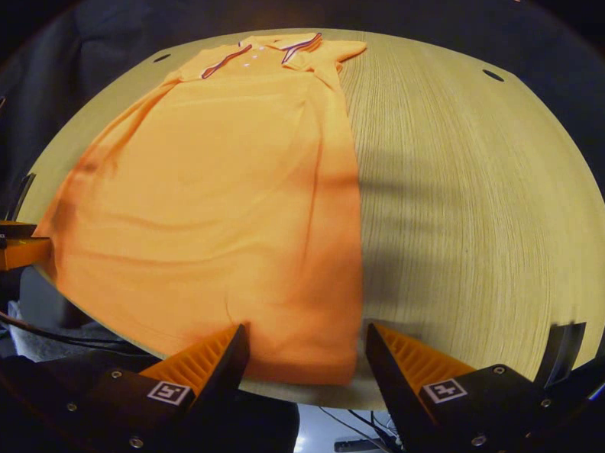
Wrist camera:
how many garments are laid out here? There is one garment laid out.
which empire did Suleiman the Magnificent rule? the Ottoman Empire
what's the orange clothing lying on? a light wood-grain tabletop
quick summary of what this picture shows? An orange collared shirt with striped trim is spread on a light wood-grain table, with black and orange gripper fingers at the near edge.
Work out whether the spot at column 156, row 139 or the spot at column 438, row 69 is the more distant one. The spot at column 438, row 69 is more distant.
